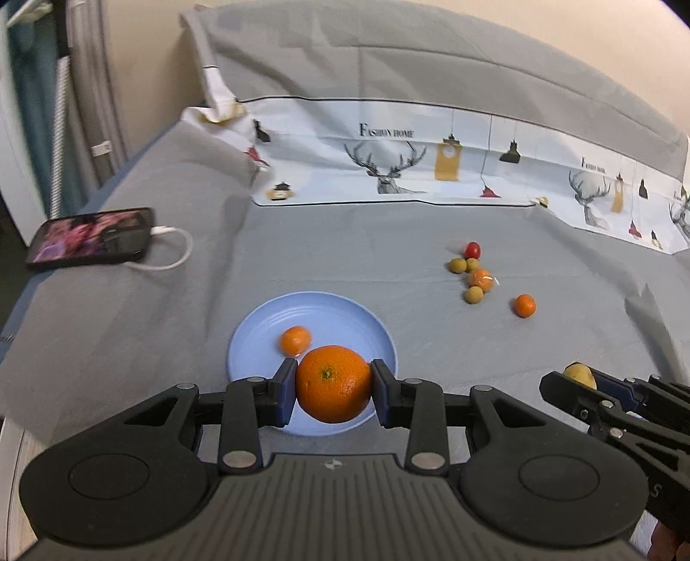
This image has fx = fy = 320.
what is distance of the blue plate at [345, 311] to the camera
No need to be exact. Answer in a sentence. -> The blue plate at [345, 311] lies at roughly 43 cm from the camera.
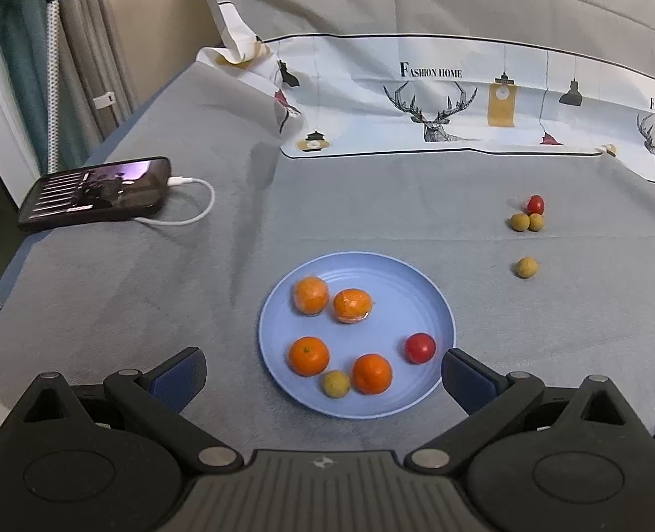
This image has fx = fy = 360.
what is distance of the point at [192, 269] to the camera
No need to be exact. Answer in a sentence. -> The point at [192, 269] lies at roughly 32 cm from the camera.
